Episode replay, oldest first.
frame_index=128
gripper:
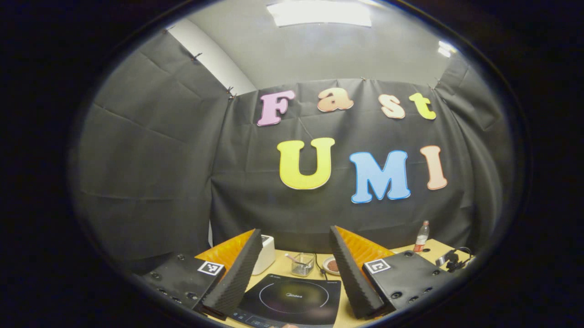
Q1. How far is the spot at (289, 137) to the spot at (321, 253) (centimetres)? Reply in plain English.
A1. Estimated: 88.0 cm.

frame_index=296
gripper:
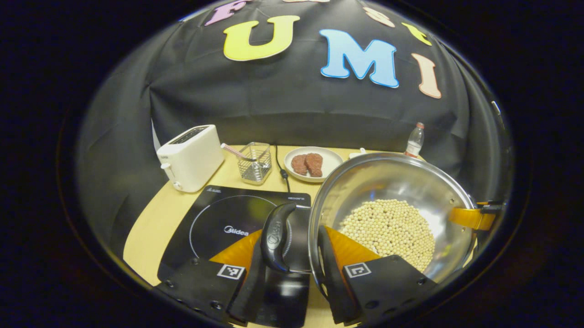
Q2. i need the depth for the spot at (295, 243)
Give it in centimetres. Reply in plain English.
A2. Its depth is about 22.3 cm.

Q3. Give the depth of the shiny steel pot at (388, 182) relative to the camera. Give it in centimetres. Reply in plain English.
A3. Looks like 23.5 cm.

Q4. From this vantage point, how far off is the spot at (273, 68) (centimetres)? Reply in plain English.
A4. Somewhere near 46.1 cm.

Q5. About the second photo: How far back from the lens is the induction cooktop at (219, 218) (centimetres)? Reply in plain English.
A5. The depth is 27.6 cm.

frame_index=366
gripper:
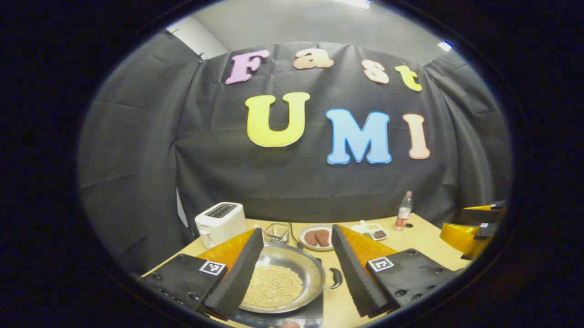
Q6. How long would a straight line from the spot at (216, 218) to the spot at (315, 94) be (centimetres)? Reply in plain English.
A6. It's about 83.6 cm.

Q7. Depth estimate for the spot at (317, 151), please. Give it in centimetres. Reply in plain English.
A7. Approximately 73.4 cm.

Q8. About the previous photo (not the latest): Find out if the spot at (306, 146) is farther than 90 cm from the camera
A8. nope

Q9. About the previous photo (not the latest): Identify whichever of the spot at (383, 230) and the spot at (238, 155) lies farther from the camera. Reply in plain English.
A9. I'd go with the spot at (238, 155).

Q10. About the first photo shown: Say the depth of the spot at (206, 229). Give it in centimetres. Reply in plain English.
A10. Depth: 77.3 cm.

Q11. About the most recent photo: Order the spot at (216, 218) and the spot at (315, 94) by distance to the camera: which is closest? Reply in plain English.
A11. That would be the spot at (216, 218).

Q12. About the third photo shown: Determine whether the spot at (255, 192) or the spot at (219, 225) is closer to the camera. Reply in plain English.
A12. The spot at (219, 225) is closer.

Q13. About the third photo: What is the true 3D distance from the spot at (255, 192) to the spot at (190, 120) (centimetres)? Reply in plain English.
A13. 71.2 cm or so.

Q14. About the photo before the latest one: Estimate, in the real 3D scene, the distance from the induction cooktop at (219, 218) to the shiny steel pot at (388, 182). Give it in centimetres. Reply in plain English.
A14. Somewhere around 36.2 cm.

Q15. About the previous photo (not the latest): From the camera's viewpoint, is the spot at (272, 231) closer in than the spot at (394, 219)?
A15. yep

